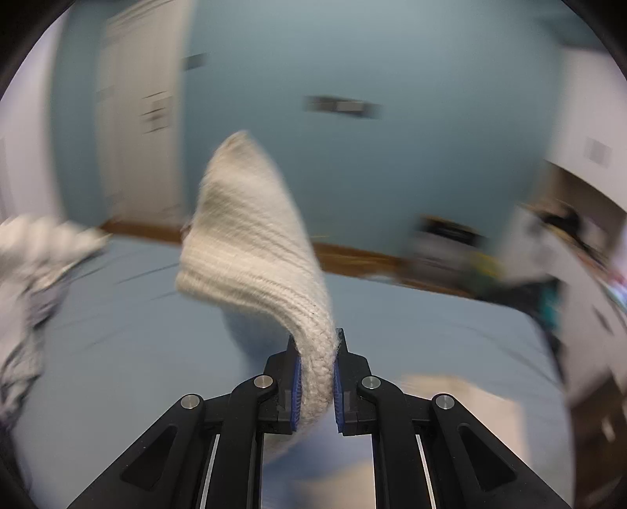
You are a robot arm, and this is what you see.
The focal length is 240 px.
the depth at point [481, 269], in mm? Leave out the unit. Answer: 1328
the depth at point [393, 458], in mm? Leave out the unit. Answer: 46
the depth at point [509, 270], in mm? Leave out the unit. Answer: 1217
the depth at point [421, 257], in mm? Leave out the unit. Answer: 1348
